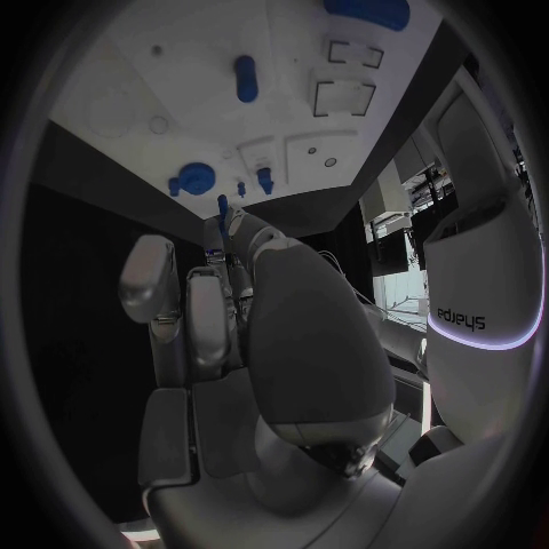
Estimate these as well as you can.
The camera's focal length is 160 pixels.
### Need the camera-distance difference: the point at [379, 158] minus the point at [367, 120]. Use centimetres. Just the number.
8.4

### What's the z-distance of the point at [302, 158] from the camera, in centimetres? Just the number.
22.2

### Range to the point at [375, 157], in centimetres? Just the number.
23.1

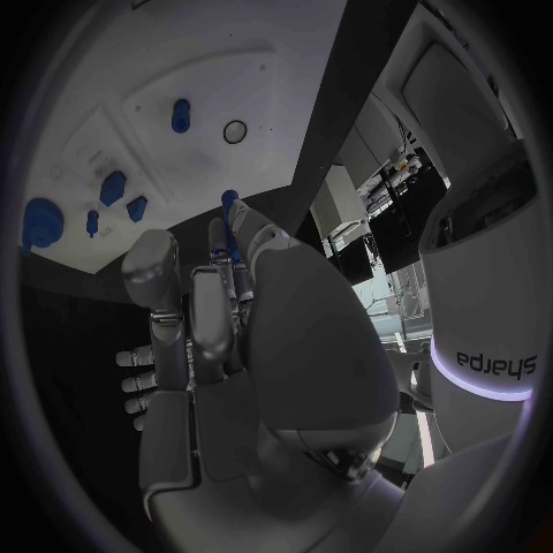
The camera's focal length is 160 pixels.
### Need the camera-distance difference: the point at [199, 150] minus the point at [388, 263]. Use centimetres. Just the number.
-78.7

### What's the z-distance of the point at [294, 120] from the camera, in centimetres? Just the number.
13.0

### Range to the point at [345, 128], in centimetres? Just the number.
15.8

